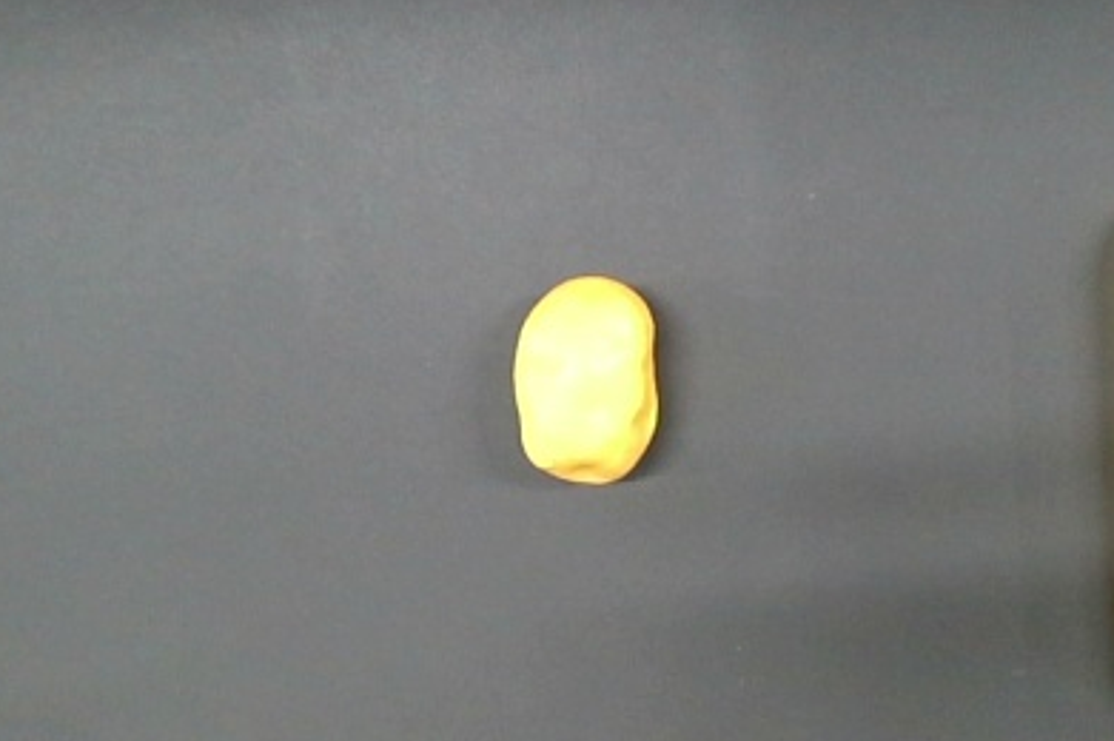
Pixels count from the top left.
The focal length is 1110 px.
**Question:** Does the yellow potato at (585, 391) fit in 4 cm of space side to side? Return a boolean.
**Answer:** False

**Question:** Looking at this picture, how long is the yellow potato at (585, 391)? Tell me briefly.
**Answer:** Roughly 9.2 cm.

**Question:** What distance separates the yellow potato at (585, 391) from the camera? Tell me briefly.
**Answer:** It's about 48.3 cm away.

